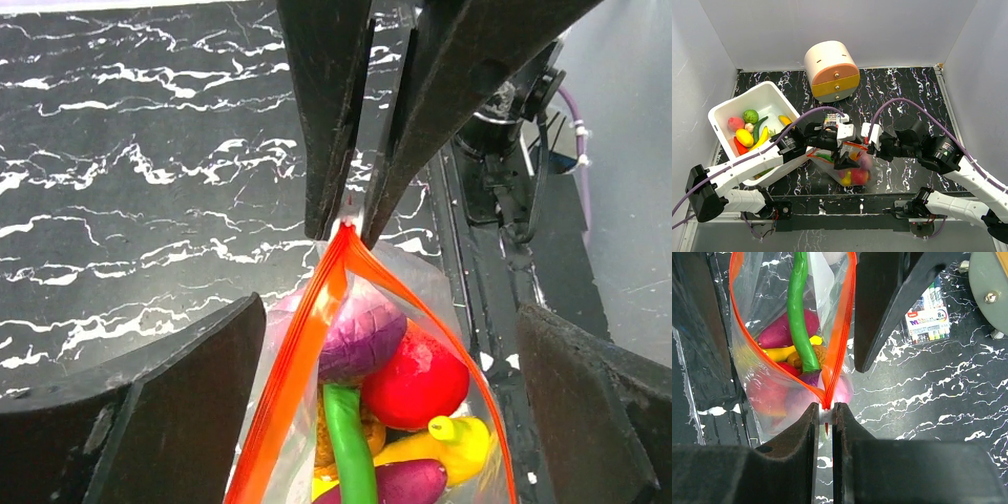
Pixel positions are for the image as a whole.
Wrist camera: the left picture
Query: You're trying to reach the yellow banana at (460, 446). Move left or right?
Result: right
Query: Say how far the tool tip is from the red-orange zipper at (308, 325). In inches, please. Digits only.
Result: 1.1
Query: What's the camera depth reading for the yellow banana at (460, 446) in inches? Digits only.
Result: 10.0
